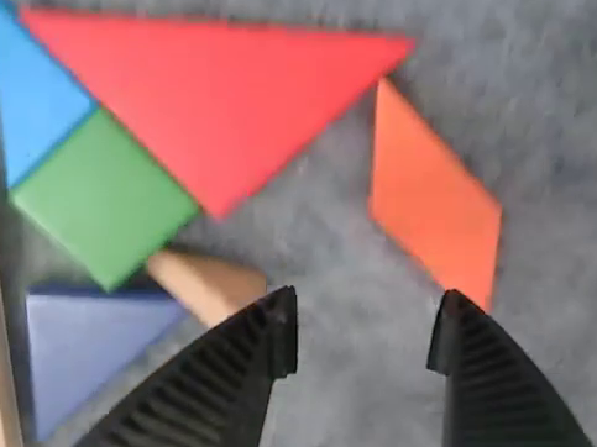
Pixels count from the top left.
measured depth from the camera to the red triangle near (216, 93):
0.148 metres
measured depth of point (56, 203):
0.155 metres
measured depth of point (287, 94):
0.148 metres
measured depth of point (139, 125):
0.150 metres
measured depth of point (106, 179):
0.155 metres
